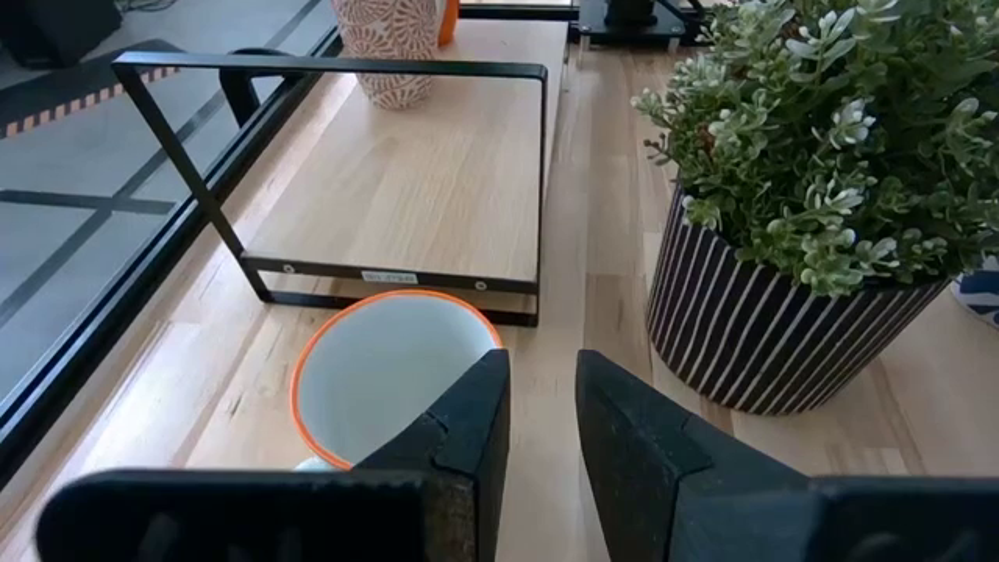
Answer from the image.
Please say which is farther from the gripper's fingertips: the black frame bar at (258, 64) or the orange-rimmed mug. the black frame bar
in the frame, does the black frame bar sit left or right of the potted plant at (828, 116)? left
When the potted plant is moved to the orange-rimmed mug, is the motion up or down in the image? down
